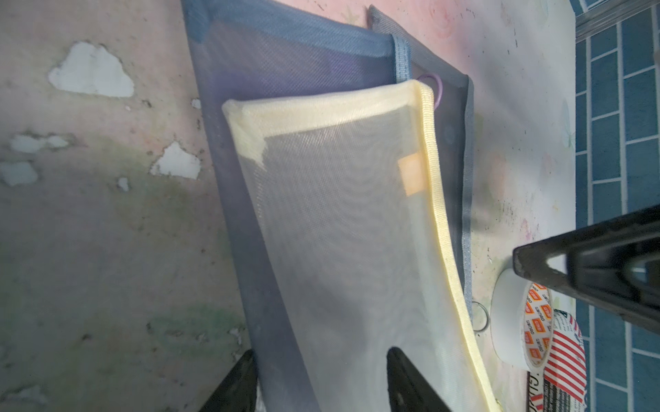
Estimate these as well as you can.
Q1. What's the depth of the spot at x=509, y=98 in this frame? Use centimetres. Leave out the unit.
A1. 26.9

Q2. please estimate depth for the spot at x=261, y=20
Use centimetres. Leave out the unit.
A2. 10.4

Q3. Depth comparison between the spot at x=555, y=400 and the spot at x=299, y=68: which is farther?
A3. spot at x=555, y=400

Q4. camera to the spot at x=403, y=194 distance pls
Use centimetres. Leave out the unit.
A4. 15.1

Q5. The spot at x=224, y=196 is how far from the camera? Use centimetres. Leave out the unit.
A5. 10.0

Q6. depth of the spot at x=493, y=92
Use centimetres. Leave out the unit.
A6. 24.6

